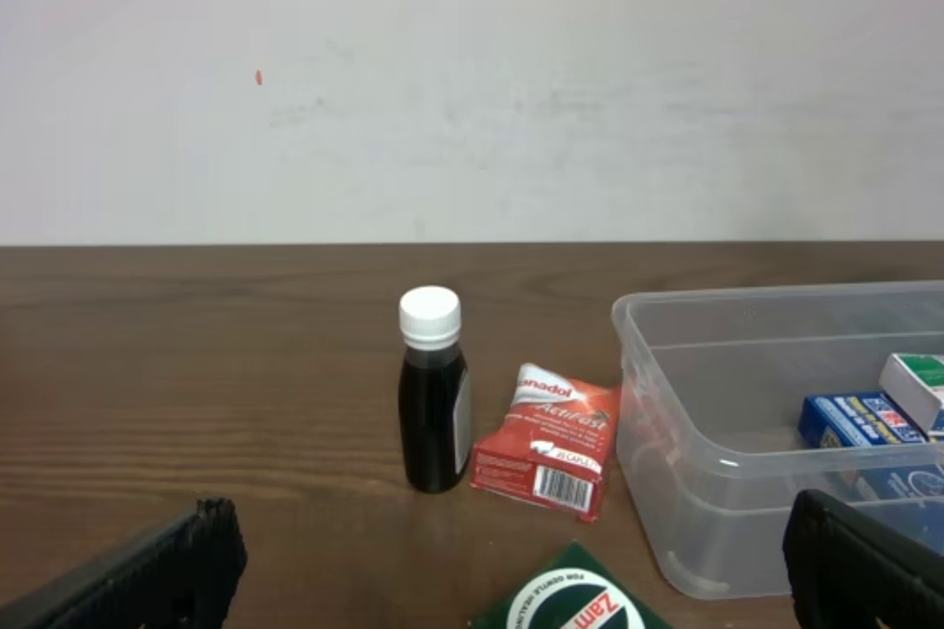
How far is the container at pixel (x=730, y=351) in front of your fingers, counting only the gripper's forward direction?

20.3 cm

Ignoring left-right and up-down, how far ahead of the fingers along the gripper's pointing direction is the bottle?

17.1 cm

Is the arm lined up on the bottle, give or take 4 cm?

no

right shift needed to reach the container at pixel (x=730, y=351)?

yes

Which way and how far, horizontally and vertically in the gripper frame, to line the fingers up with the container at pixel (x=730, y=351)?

right 12.6 cm, down 8.1 cm

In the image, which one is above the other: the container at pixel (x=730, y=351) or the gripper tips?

the container at pixel (x=730, y=351)

